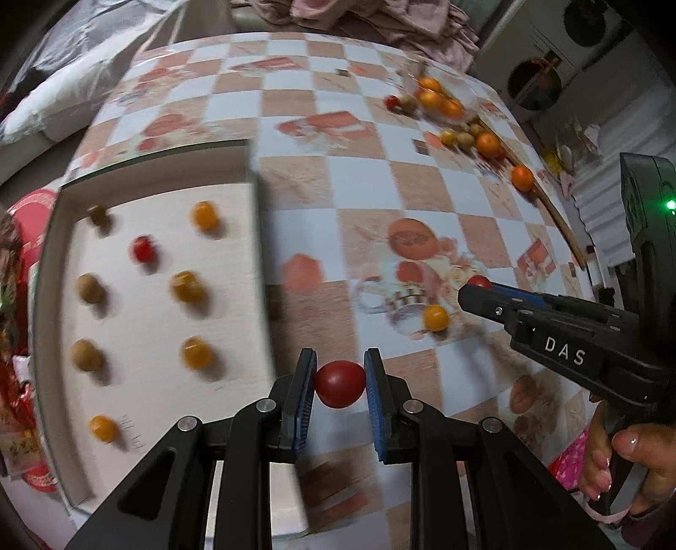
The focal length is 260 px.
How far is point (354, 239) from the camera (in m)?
0.212
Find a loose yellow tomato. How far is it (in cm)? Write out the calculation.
Position in the image: (436, 317)
Edge pixels: (432, 304), (440, 332)
Size in pixels = √((440 − 432)² + (332 − 304)²) = 29 px
Real size ≈ 2.3 cm
Distance from the camera = focal length × real size / size in pixels = 260 × 2.3 / 29 = 20.6 cm
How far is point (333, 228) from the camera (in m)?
0.210
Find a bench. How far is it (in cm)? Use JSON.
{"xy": [444, 186], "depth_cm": 25.8}
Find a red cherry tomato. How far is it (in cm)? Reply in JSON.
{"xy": [340, 384], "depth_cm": 10.7}
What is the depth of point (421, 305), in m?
0.210
